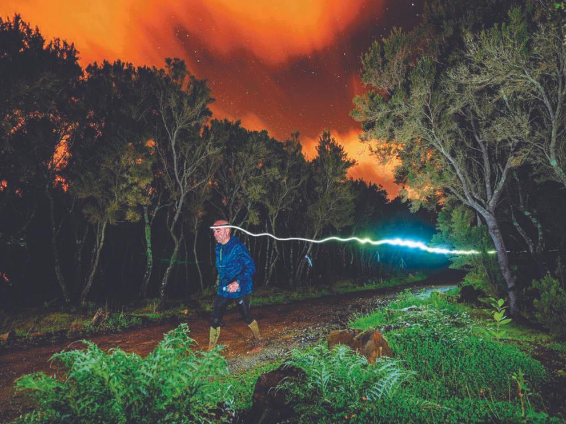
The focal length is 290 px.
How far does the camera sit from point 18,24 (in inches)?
493

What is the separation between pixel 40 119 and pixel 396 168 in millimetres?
16516

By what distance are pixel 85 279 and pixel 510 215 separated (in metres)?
28.7

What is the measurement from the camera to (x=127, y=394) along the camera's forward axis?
2517 mm

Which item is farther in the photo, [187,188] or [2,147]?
[187,188]

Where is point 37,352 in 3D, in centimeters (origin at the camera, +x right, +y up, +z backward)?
(-621, -358, -743)

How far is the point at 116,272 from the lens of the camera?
28.4m

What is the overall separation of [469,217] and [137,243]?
91.3 ft

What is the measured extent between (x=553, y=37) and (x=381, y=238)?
40.9 m

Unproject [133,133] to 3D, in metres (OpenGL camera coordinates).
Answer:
(-7.77, 4.08, -15.29)

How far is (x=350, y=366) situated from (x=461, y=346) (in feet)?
8.94

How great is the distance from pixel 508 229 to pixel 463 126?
11.6 metres

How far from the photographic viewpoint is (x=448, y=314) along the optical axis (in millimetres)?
7851

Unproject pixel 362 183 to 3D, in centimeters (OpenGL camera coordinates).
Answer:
(1133, 405, -4157)

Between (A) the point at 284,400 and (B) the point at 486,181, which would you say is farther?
(B) the point at 486,181

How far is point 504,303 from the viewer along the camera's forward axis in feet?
34.0

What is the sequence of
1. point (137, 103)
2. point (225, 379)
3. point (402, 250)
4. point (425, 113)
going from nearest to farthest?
point (225, 379), point (425, 113), point (137, 103), point (402, 250)

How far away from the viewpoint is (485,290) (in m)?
10.3

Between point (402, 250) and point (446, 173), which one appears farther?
point (402, 250)

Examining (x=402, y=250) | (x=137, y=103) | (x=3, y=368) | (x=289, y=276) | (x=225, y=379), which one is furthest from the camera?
(x=402, y=250)

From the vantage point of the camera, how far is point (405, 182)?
39.0 ft

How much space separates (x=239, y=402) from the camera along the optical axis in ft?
12.6

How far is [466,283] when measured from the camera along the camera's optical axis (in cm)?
1273
